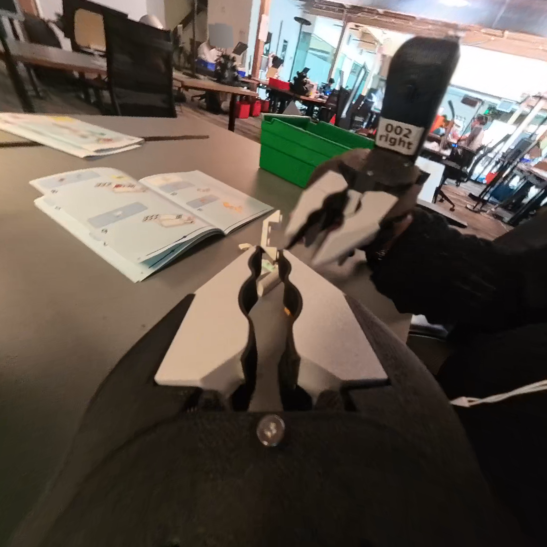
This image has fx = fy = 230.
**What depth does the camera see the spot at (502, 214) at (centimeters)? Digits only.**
397.3

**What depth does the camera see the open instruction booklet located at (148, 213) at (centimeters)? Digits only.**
25.2

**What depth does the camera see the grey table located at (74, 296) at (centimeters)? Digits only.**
18.5

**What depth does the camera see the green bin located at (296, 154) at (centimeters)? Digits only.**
45.7

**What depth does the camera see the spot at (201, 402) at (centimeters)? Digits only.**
6.0

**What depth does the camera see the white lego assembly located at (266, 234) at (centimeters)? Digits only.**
13.9

